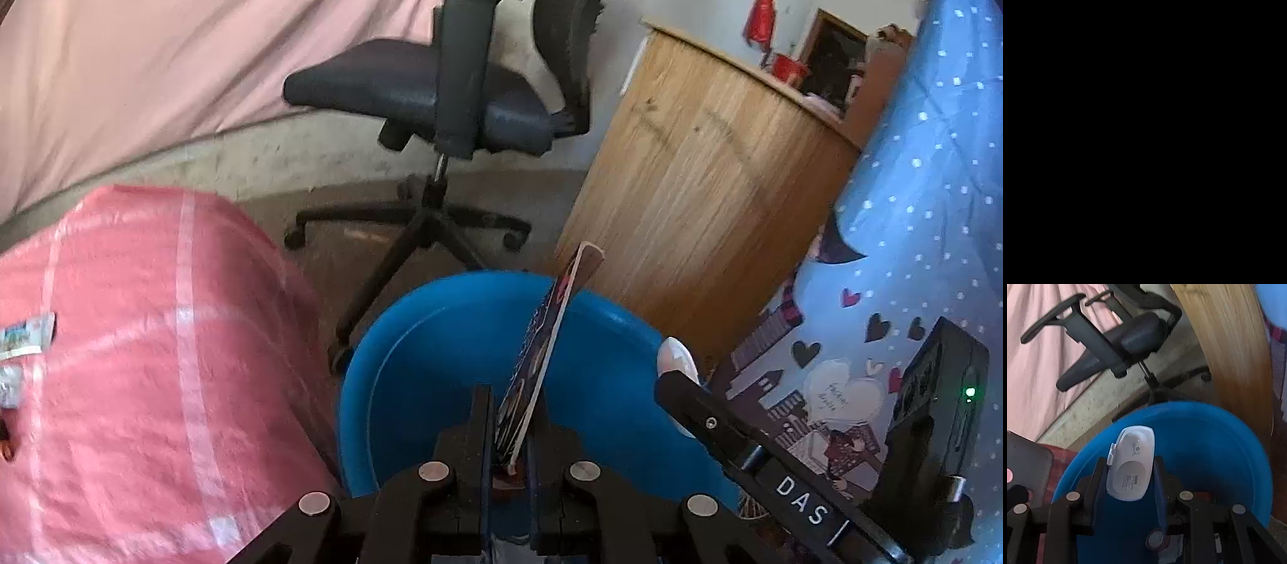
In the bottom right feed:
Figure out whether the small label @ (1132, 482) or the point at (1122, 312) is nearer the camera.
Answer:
the small label @ (1132, 482)
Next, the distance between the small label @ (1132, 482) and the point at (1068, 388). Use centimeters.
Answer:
around 55.7 cm
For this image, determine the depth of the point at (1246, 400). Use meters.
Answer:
around 0.547 m
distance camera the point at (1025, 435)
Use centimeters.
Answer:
around 100.2 cm
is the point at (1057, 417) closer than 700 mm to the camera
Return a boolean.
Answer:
false
